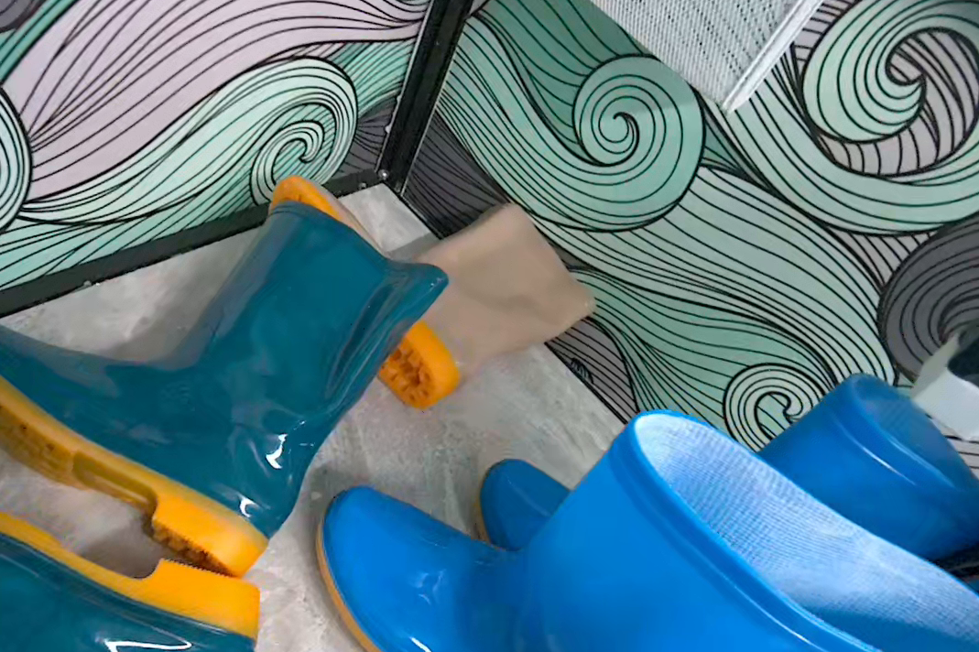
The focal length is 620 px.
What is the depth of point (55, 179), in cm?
48.4
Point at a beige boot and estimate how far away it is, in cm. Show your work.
Pixel: (513, 300)
Edges: (432, 247), (497, 355)
Apparent span = sqrt((497 - 432)^2 + (355 - 247)^2) = 126 px
True span ≈ 12.3 cm
Distance from the camera = focal length * true span / apparent span = 620 * 12.3 / 126 = 60.5 cm
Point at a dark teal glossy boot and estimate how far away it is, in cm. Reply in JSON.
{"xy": [67, 644], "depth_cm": 30.6}
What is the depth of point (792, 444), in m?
0.321
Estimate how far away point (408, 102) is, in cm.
72.1
